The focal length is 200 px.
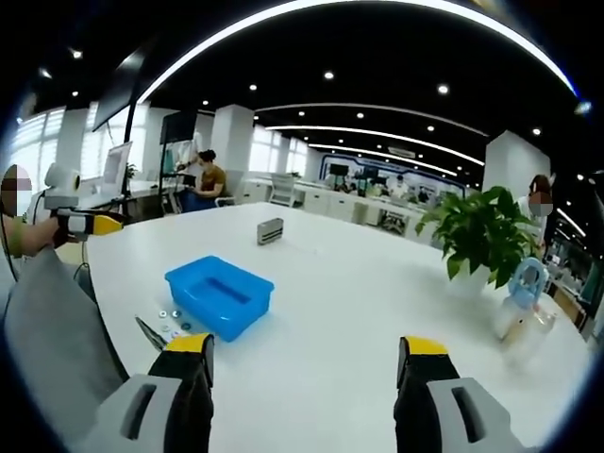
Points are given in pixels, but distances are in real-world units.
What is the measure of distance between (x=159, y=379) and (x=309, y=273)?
43.8cm

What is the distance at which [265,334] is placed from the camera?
0.915ft

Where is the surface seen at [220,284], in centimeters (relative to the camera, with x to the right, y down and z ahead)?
(-16.8, 8.7, 36.9)

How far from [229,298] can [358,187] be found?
5.154 metres

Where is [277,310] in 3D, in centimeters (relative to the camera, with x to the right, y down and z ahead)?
(-4.7, 12.5, 34.0)

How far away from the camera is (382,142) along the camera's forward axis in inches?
176.38

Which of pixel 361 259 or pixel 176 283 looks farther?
pixel 361 259

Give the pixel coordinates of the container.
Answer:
(220,295)

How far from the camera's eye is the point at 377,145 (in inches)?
179.69

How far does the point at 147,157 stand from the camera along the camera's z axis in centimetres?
267.3

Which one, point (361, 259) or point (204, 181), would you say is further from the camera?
point (204, 181)

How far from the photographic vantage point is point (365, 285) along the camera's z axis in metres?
0.472

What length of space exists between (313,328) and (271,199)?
297.9 centimetres

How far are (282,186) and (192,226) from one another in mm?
2432

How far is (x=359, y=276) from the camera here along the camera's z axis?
515mm

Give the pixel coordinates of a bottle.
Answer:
[524, 302]

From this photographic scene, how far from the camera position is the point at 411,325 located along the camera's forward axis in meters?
0.333

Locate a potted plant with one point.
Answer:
(486, 236)

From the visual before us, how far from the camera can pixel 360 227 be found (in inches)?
42.17
